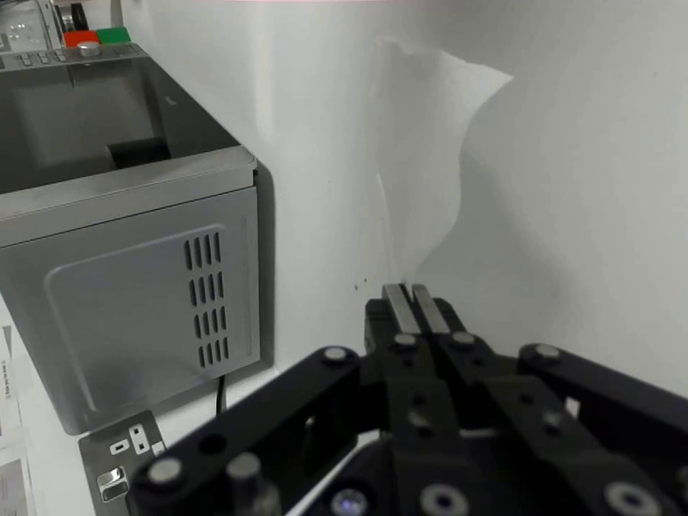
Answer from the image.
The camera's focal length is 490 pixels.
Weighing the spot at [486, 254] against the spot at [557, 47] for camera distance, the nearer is the spot at [557, 47].
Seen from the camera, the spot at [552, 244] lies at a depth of 9.5 inches.
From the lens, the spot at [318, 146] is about 15.5 inches away.
